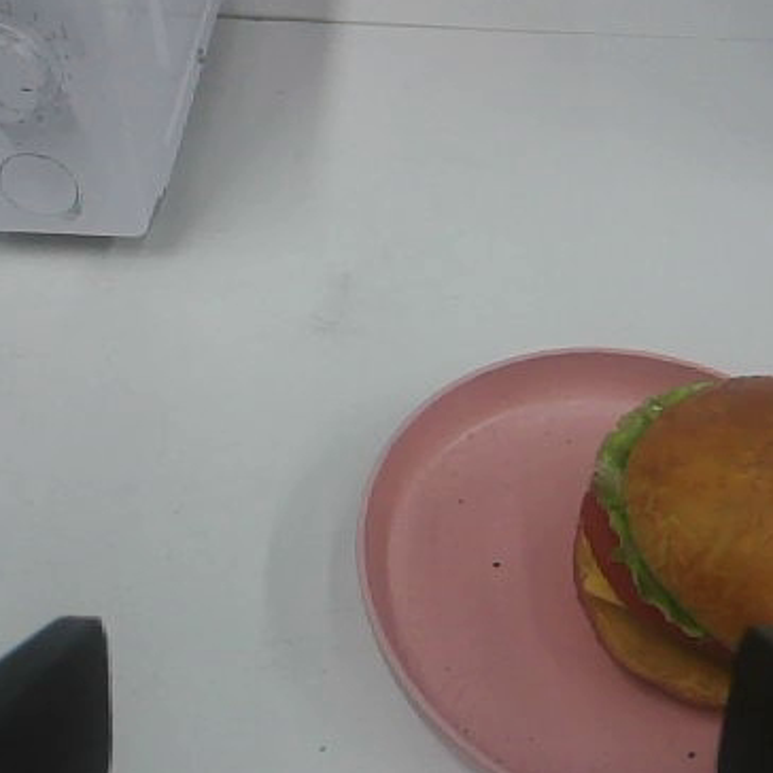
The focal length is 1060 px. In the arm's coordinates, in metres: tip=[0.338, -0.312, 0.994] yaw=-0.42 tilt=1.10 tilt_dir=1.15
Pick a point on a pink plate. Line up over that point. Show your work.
Pink plate: at (478, 593)
Where the gripper would land: below the image
Offset right in the image ~ 0.027 m
Offset up in the image ~ 0.164 m
Image right, in the arm's axes = (cos(yaw), sin(yaw)) = (cos(-0.42), sin(-0.42)) = (0.913, -0.408)
Image up, in the arm's axes = (-sin(yaw), cos(yaw)) = (0.408, 0.913)
Move = offset right * image right + offset up * image up = 0.027 * (0.913, -0.408) + 0.164 * (0.408, 0.913) = (0.092, 0.139) m
Target = tip + move = (0.338, -0.312) + (0.092, 0.139) = (0.430, -0.173) m
Length of the move = sqrt(0.092**2 + 0.139**2) = 0.167 m
Lined up before moving (within 0.02 m)? 0.167 >= 0.02, so no
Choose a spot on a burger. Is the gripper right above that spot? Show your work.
Burger: at (763, 538)
Where the gripper would land: below the image
Offset right in the image ~ 0.108 m
Offset up in the image ~ 0.131 m
Image right, in the arm's axes = (cos(yaw), sin(yaw)) = (cos(-0.42), sin(-0.42)) = (0.913, -0.408)
Image up, in the arm's axes = (-sin(yaw), cos(yaw)) = (0.408, 0.913)
Move = offset right * image right + offset up * image up = 0.108 * (0.913, -0.408) + 0.131 * (0.408, 0.913) = (0.152, 0.076) m
Target = tip + move = (0.338, -0.312) + (0.152, 0.076) = (0.490, -0.236) m
Length of the move = sqrt(0.152**2 + 0.076**2) = 0.170 m
Lined up (within 0.02 m)? 0.170 >= 0.02, so no
